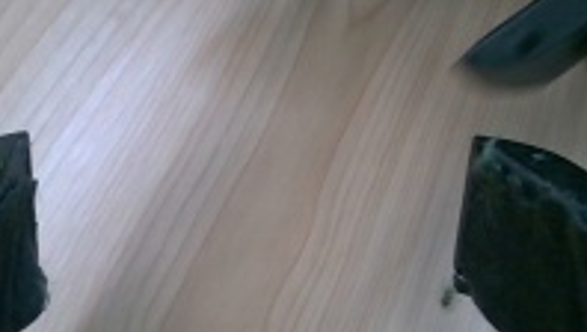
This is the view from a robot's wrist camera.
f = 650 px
Operator: What's the camera depth reading for pixel (x=223, y=321)? Reply in plain English.
Robot: Seen from the camera, pixel (x=223, y=321) lies at a depth of 15.0 cm.
Operator: Tell me the distance from the camera to pixel (x=529, y=137). Reply in plain English.
Robot: The estimated depth of pixel (x=529, y=137) from the camera is 19.9 cm.
Operator: Who's farther from the camera here, pixel (x=401, y=155) or pixel (x=300, y=327)? Reply in plain English.
Robot: Seen from the camera, of pixel (x=401, y=155) and pixel (x=300, y=327) the further one is pixel (x=401, y=155).
Operator: Estimate depth: pixel (x=206, y=75). Reply in plain English.
Robot: Relative to the camera, pixel (x=206, y=75) sits at a depth of 17.7 cm.
